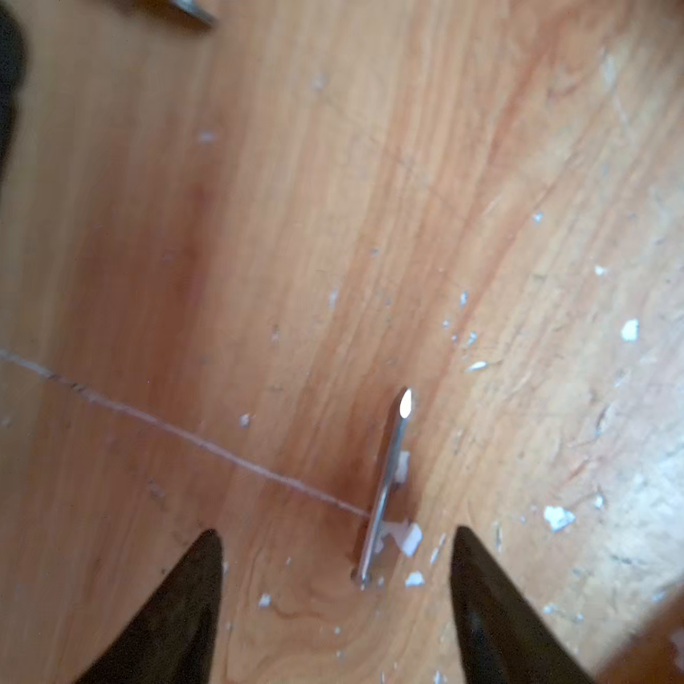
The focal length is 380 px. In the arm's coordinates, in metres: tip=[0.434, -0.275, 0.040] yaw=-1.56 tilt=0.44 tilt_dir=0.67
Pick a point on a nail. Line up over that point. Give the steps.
Nail: pixel (386, 487)
Going straight down, the gripper lands at: (359, 492)
Offset right in the image ≈ 0.009 m
Offset up in the image ≈ 0.003 m
Image right, in the arm's axes = (cos(yaw), sin(yaw)) = (cos(-1.56), sin(-1.56)) = (0.011, -1.000)
Image up, in the arm's axes = (-sin(yaw), cos(yaw)) = (1.000, 0.011)
Move = offset right × image right + offset up × image up = 0.009 × (0.011, -1.000) + 0.003 × (1.000, 0.011) = (0.003, -0.009) m
Target = tip + move = (0.434, -0.275) + (0.003, -0.009) = (0.437, -0.284) m
Length of the move = √(0.003² + (-0.009)²) = 0.009 m
Lined up to begin with (within 0.02 m)? 0.009 < 0.02, so yes
